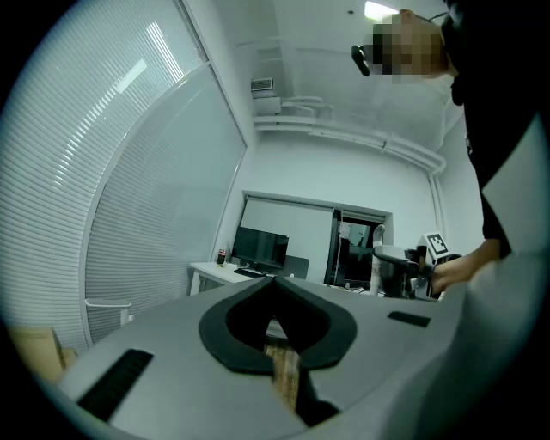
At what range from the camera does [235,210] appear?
1.635m

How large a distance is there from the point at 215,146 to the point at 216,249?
1062mm

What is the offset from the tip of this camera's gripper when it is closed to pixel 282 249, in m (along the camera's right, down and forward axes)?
(0.084, 0.271, 1.165)

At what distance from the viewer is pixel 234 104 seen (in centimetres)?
110.1

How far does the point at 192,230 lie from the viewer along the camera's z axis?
1001 mm

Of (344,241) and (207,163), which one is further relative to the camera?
(344,241)

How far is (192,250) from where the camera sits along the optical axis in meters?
1.030

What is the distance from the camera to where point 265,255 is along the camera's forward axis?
130.1cm

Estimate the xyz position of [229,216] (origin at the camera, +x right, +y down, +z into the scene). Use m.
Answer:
(-0.528, -0.017, 1.537)

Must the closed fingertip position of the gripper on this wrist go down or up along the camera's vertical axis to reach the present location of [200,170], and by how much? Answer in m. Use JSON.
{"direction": "up", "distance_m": 0.449}

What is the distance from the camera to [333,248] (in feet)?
5.072

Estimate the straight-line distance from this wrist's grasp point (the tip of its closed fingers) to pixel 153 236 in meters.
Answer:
0.952

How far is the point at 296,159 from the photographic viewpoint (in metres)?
1.752

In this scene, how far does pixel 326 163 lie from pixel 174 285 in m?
2.212

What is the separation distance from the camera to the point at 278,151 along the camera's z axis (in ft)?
6.006

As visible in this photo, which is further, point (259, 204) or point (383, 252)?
point (259, 204)

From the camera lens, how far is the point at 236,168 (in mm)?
1518

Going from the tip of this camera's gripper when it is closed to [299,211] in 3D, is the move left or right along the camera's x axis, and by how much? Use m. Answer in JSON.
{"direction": "right", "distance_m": 0.339}

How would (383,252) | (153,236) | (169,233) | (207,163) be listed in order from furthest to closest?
1. (207,163)
2. (169,233)
3. (153,236)
4. (383,252)

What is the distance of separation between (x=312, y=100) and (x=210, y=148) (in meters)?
1.585

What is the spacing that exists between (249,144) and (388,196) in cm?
206.4

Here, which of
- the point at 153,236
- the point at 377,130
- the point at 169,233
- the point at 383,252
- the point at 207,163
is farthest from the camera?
the point at 377,130

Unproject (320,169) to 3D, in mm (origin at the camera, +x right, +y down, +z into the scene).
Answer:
(657, -658, 1660)

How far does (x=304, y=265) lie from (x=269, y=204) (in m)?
0.904

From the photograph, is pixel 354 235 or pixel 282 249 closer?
pixel 282 249

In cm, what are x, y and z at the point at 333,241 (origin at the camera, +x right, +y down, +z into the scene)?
(78.5, 31.6, 156.7)

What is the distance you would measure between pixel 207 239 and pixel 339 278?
1416 millimetres
